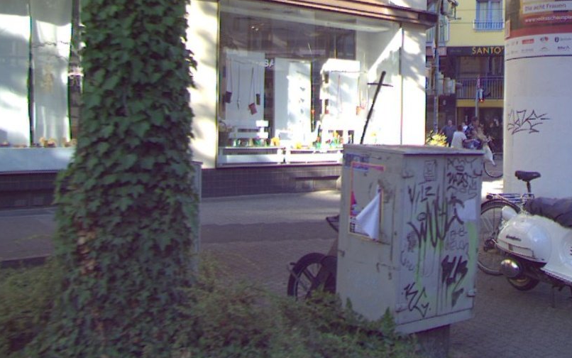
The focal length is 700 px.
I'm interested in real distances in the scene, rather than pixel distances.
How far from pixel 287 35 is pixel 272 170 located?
6.58 metres

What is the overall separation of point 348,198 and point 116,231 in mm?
3392

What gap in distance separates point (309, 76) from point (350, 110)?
190 cm

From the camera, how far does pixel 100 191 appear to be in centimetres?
327

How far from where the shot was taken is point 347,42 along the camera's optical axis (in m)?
15.4

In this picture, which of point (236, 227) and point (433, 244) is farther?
point (236, 227)

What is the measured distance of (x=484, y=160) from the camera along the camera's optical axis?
13.8ft

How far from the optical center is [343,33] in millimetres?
15403

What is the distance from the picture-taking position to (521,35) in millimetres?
7255

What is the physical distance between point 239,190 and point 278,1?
315 cm

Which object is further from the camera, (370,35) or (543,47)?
(370,35)

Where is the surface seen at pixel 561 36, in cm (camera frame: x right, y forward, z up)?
(286, 699, 142)

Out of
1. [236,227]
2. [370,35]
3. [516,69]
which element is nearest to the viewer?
[516,69]

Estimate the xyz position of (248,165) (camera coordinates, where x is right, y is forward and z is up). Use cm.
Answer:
(-59, 1182, 22)

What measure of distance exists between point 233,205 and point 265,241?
258cm

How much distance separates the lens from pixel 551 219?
5692 millimetres

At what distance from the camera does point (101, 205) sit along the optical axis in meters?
3.26

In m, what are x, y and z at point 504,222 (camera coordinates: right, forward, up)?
(1.99, 6.25, -0.39)

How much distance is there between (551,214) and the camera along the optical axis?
5.69m

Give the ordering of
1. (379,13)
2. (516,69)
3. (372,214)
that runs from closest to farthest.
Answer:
(372,214)
(516,69)
(379,13)

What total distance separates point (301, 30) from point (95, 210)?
14.1 meters

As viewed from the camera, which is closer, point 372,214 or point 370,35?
point 372,214

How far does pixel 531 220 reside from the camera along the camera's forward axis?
5.79 meters
